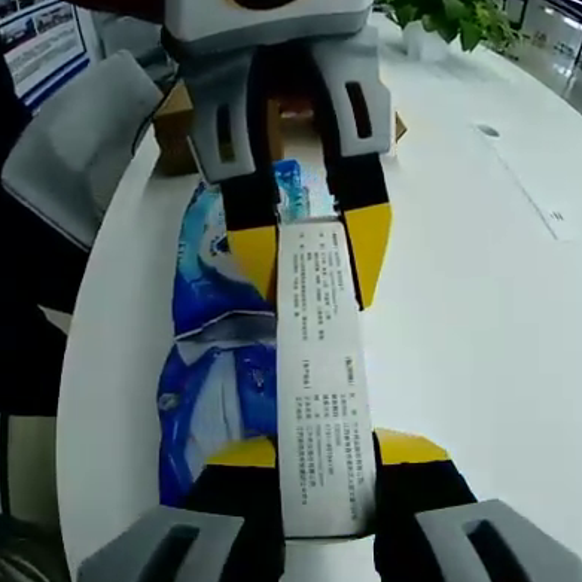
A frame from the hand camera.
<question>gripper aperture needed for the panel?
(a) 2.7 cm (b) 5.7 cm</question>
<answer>(a)</answer>
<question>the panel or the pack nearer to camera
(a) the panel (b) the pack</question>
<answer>(a)</answer>
